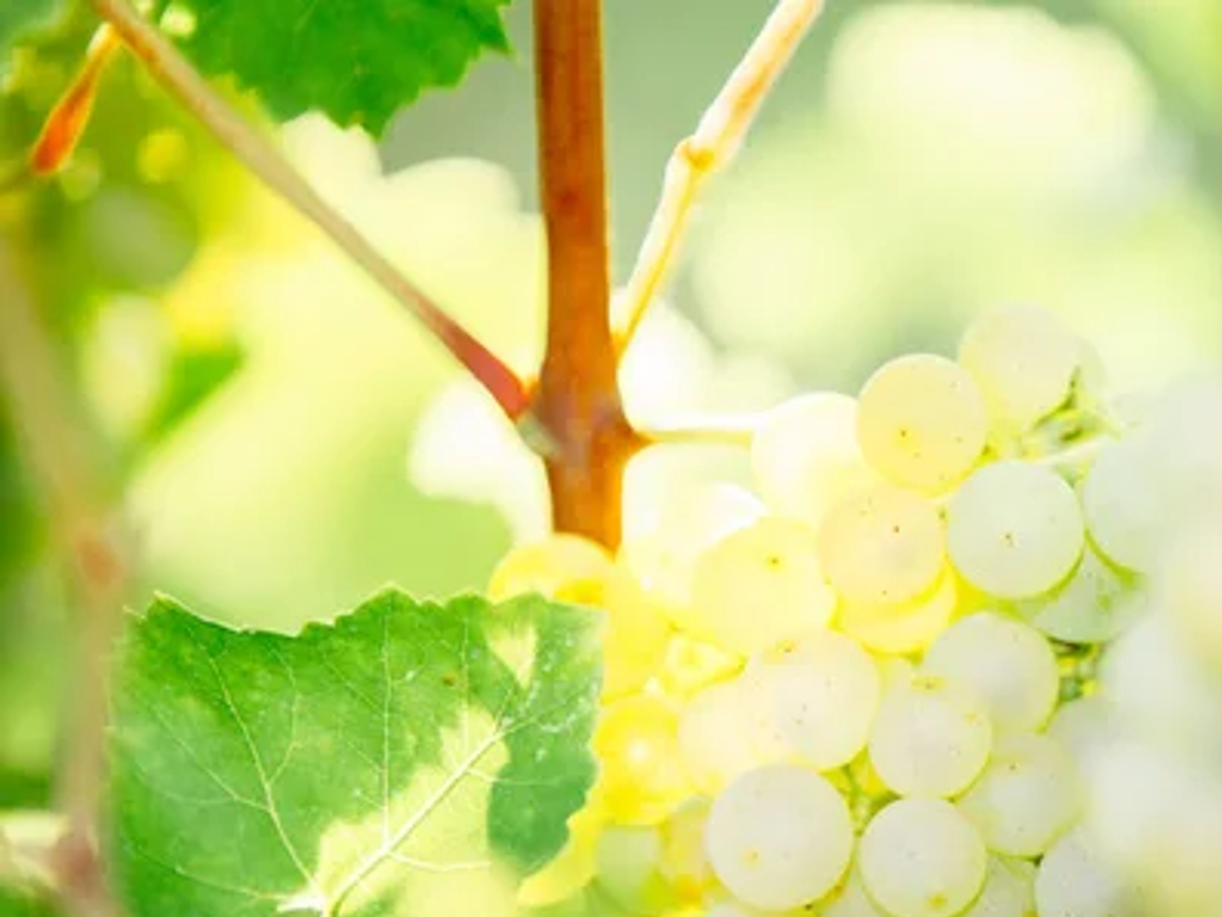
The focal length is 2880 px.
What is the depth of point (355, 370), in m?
0.366
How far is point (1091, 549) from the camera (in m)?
0.294
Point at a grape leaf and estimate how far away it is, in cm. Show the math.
Pixel: (340, 783)
Edge pixels: (118, 875), (598, 672)
Apparent size = sqrt((598 - 118)**2 + (875 - 672)**2) = 521 px
Actual size ~ 5.2 cm
Depth = focal length * actual size / apparent size = 2880 * 5.2 / 521 = 28.7 cm
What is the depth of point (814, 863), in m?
0.290
